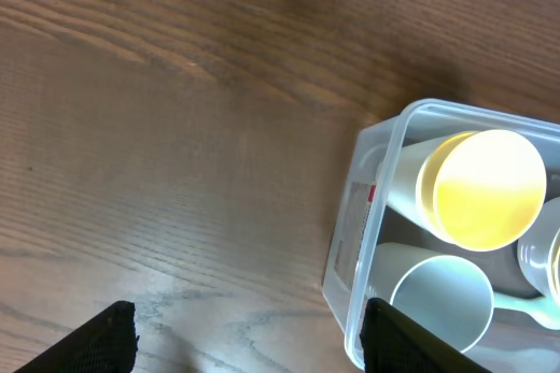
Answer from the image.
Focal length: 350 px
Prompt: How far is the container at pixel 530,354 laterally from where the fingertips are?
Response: right by 29.5cm

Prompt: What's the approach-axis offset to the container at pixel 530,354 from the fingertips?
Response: 17.6cm

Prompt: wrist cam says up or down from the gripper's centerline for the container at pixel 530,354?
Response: down

